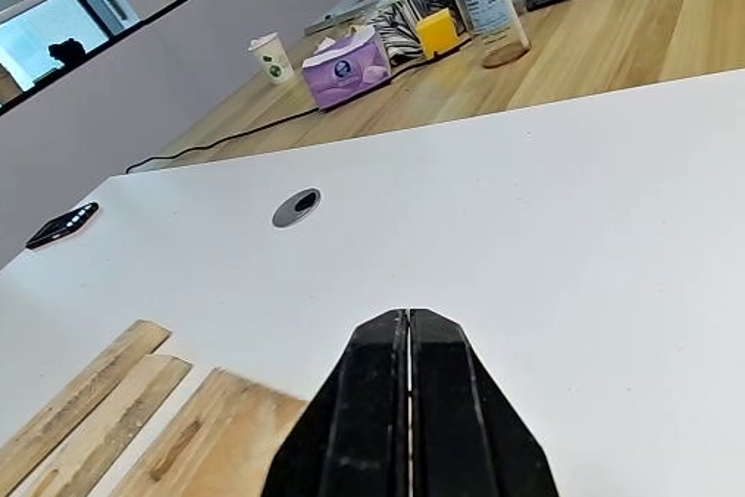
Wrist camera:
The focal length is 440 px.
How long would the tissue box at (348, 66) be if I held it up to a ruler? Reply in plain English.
Physically, the tissue box at (348, 66) is about 12.2 centimetres in length.
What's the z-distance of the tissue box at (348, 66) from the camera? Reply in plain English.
In this image, the depth of the tissue box at (348, 66) is roughly 65.4 centimetres.
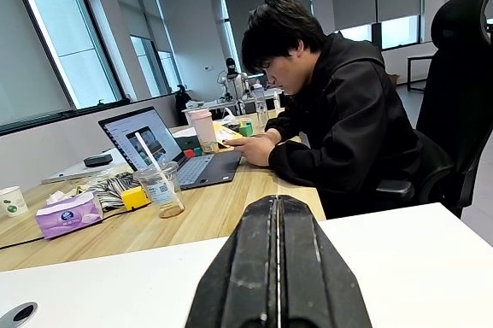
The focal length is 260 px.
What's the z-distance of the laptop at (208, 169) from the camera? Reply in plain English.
In this image, the depth of the laptop at (208, 169) is roughly 92.3 centimetres.
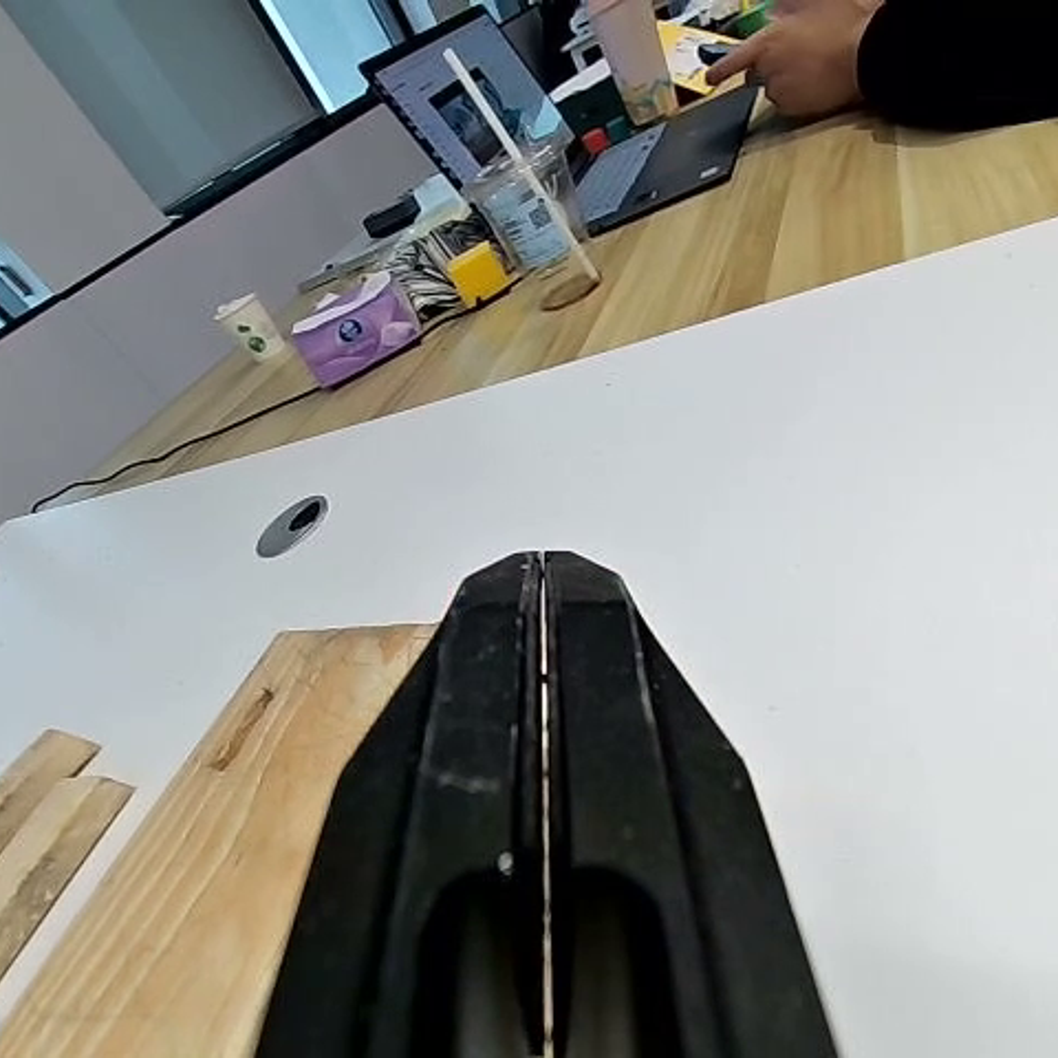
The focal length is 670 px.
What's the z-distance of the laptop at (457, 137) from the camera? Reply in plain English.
In this image, the depth of the laptop at (457, 137) is roughly 78.2 centimetres.
